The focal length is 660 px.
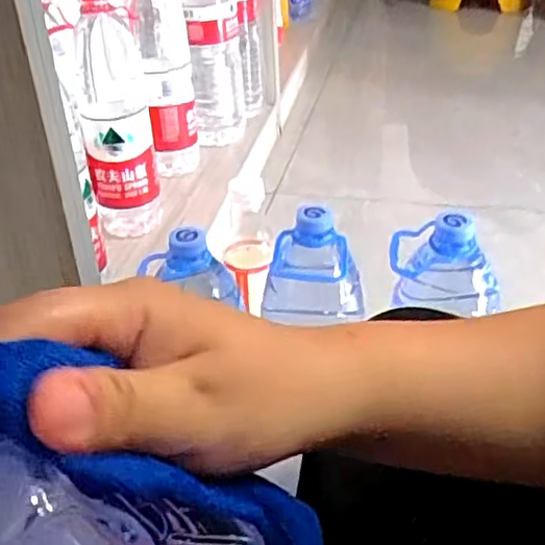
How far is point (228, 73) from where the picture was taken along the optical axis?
1.03 meters

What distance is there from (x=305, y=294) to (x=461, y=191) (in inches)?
23.29

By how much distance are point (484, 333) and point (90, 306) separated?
16.9cm

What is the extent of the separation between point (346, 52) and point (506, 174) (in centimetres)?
81.5

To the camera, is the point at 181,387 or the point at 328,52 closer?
the point at 181,387

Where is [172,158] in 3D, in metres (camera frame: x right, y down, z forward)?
(-0.158, -0.179, 1.016)

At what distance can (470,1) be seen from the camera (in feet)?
6.03

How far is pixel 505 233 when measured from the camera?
94.4 centimetres

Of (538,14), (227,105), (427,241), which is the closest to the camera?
(427,241)

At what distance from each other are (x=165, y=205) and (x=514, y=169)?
59.2 centimetres

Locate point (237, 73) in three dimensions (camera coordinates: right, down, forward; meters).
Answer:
(-0.058, -0.324, 1.047)

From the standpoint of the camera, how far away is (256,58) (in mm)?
1133

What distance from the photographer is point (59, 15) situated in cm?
75.9

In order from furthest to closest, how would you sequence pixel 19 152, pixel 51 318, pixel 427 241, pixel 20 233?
pixel 427 241
pixel 20 233
pixel 19 152
pixel 51 318

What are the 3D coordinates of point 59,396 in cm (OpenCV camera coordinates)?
(-5.3, 3.1, 16.5)

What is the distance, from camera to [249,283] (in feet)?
2.44

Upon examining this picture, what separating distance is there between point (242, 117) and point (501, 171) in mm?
445

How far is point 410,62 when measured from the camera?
1.80 meters

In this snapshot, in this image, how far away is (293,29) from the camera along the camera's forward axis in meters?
1.70

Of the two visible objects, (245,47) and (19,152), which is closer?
(19,152)

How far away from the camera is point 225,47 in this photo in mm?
997

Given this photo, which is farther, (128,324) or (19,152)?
(19,152)

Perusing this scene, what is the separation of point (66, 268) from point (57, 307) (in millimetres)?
365
